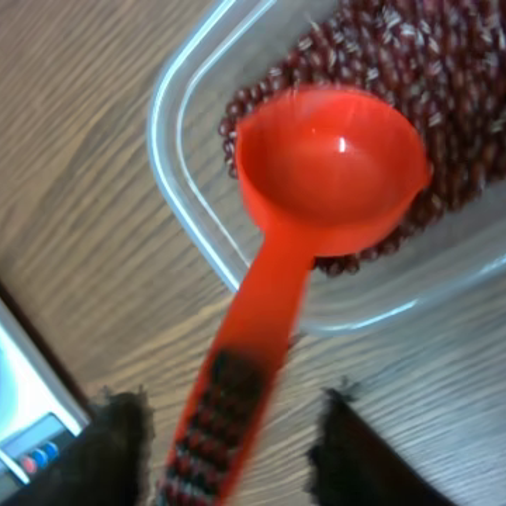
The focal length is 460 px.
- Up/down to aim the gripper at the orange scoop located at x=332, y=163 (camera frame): Up
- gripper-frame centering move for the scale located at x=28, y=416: 5.5 inches left, 6.0 inches down
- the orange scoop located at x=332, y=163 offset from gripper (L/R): 1.3 inches right
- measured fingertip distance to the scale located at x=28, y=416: 10.1 inches
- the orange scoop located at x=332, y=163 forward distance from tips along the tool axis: 3.6 inches
